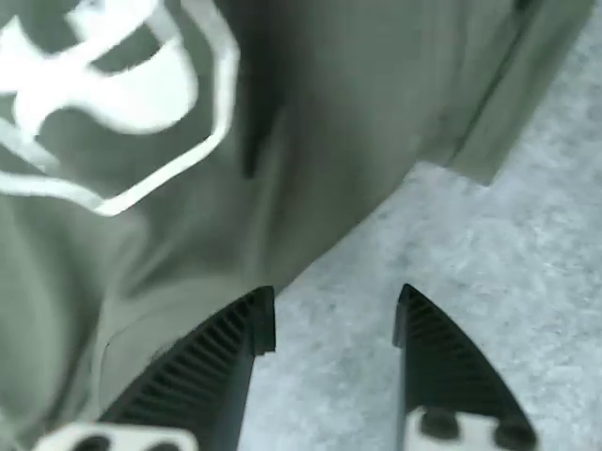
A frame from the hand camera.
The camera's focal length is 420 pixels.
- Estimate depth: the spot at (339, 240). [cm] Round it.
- About 18 centimeters
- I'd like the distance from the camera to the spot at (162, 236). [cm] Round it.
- About 17 centimeters
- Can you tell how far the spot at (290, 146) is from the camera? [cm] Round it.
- About 16 centimeters
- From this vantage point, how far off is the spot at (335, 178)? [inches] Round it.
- About 7 inches
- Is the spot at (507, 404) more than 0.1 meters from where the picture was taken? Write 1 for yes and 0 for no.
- 0
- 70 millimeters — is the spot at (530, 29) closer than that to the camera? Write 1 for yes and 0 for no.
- 0
